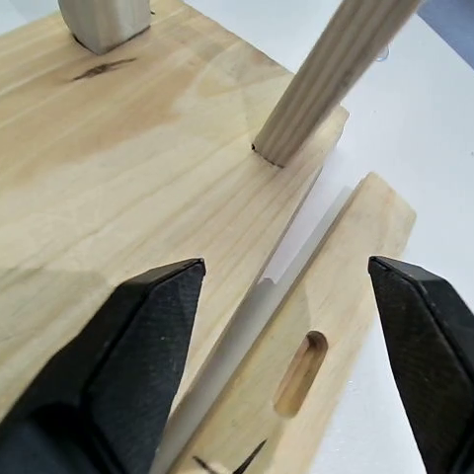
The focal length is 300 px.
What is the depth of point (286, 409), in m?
0.107
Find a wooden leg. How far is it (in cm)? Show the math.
Pixel: (362, 25)
Edges: (310, 54), (351, 87)
Span in the image = sqrt((351 - 310)**2 + (87 - 54)**2) = 53 px
Actual span ~ 2.0 cm
Distance from the camera = focal length * actual span / span in the image = 300 * 2.0 / 53 = 11.3 cm
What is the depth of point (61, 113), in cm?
12.8
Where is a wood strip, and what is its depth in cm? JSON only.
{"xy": [264, 412], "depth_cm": 10.2}
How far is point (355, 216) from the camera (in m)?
0.160
